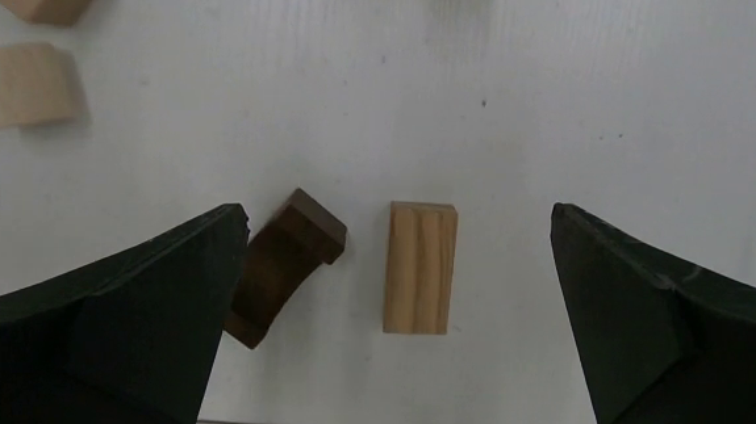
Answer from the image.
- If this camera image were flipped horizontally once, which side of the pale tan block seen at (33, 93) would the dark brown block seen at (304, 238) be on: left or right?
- left
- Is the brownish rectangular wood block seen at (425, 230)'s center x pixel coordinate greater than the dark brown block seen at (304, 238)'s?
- yes
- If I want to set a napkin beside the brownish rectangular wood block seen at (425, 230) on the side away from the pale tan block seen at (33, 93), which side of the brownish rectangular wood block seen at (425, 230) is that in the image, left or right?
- right
